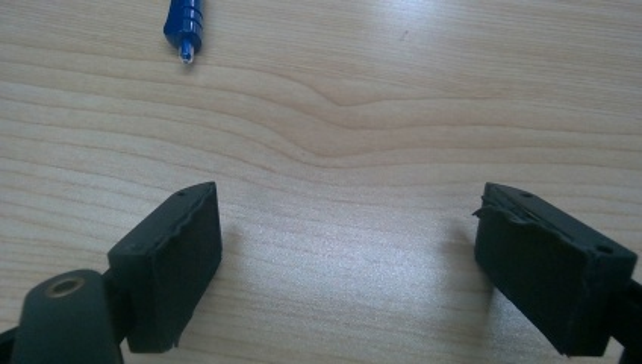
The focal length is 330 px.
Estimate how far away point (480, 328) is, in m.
0.093
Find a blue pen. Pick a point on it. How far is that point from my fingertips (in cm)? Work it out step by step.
Where the fingertips would meet: pixel (346, 200), depth ≈ 11.2 cm
Blue pen: pixel (183, 25), depth ≈ 14.1 cm
Forward = object depth − fingertip depth = 14.1 − 11.2 = 2.9 cm
Right of the fingertips ≈ -6.8 cm
Down from the fingertips ≈ -7.4 cm
Straight-line distance = √(forward² + right² + down²) = √(2.9² + (-6.8)² + (-7.4)²) = 10.5 cm
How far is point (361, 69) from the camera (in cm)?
14.1
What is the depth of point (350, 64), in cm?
14.2
